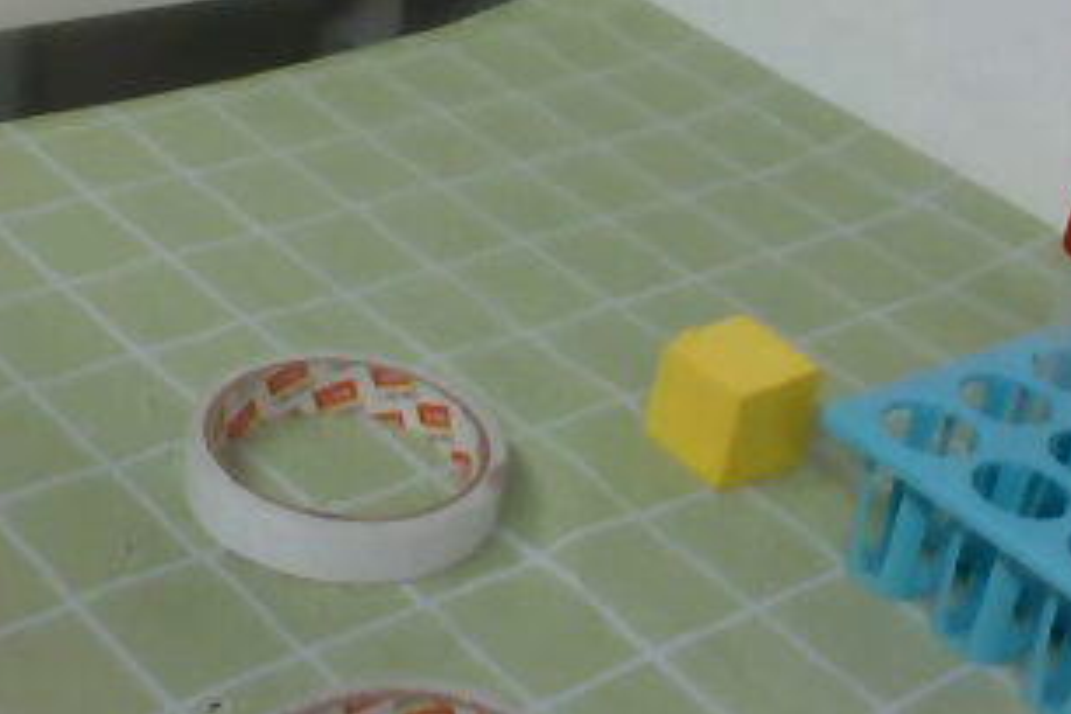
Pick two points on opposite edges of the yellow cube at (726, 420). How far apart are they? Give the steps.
Actual size ≈ 5.3 cm
Edges: (710, 480), (755, 322)
Size in pixels = √((755 - 710)² + (480 - 322)²) = 164 px
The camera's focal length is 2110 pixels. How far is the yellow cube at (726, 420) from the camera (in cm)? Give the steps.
Distance = focal length · actual size / size in pixels = 2110 · 5.3 / 164 = 68.2 cm
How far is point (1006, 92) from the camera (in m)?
0.81
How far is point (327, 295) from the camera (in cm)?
72.5
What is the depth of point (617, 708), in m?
0.56
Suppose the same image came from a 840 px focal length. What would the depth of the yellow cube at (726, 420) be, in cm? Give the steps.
Distance = focal length · actual size / size in pixels = 840 · 5.3 / 164 = 27.1 cm
